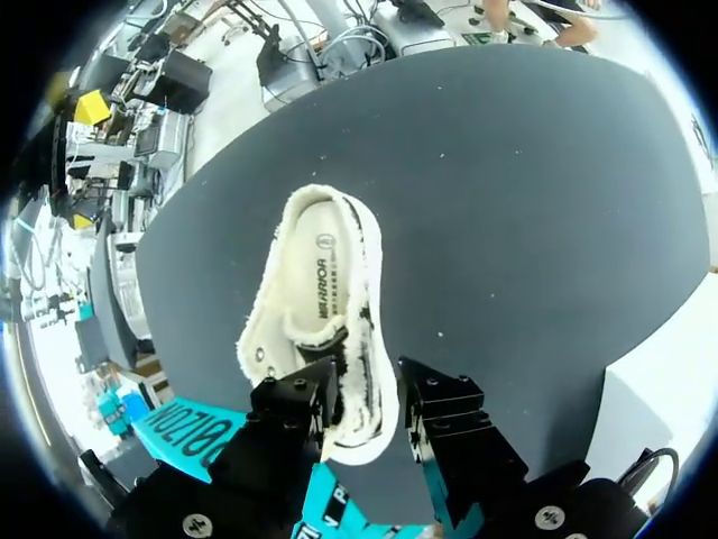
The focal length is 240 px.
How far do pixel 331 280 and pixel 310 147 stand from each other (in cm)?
13.6

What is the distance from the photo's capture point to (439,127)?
172 millimetres

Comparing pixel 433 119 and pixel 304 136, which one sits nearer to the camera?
pixel 433 119

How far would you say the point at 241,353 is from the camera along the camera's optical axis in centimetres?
13.1

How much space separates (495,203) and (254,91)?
1.62m

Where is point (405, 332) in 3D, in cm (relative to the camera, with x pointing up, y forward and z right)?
(-5.0, 20.3, 3.5)

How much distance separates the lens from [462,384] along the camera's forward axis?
0.08 meters

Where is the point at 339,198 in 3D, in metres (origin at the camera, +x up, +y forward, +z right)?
(0.053, 0.157, -0.018)

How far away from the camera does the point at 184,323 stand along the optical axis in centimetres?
30.5

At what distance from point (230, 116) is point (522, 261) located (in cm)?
173.2

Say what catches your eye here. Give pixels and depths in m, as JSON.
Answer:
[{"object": "pale insole", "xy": [323, 282], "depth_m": 0.185}]

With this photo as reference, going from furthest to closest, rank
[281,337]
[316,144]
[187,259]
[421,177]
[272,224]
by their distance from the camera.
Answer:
[187,259], [272,224], [316,144], [421,177], [281,337]

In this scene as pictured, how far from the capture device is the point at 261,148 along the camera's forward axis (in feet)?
0.73

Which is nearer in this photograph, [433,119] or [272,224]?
[433,119]

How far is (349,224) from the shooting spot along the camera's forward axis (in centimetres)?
15.2

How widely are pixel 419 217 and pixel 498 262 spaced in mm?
76

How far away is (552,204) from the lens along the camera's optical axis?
5.96 inches

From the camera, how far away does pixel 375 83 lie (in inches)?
7.12
